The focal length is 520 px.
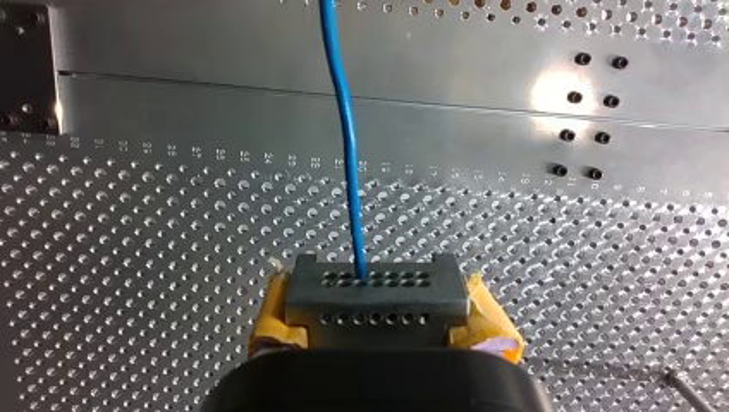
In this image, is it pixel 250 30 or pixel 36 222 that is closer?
pixel 250 30

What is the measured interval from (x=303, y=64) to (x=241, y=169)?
10.2cm

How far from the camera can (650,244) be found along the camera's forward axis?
46.2cm

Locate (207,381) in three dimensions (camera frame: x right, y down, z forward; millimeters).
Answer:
(-154, 156, 502)

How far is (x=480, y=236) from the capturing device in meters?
0.461

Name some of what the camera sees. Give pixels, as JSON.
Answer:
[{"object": "blue cable", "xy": [349, 138]}]

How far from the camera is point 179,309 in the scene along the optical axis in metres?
0.479

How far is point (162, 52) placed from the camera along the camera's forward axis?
0.410 meters

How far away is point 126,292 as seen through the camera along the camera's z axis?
0.473m

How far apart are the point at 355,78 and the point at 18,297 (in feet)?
1.199

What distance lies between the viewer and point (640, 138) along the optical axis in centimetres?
43.3

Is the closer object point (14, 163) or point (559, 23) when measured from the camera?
point (559, 23)

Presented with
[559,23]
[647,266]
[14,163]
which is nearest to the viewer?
[559,23]

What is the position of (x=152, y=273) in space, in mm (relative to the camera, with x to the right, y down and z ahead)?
(-193, 48, 467)

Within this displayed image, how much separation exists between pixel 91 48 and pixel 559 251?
42.5cm

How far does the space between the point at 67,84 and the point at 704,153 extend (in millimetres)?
526

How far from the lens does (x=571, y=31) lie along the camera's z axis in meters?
0.407

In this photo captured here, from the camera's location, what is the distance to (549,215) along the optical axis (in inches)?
17.85
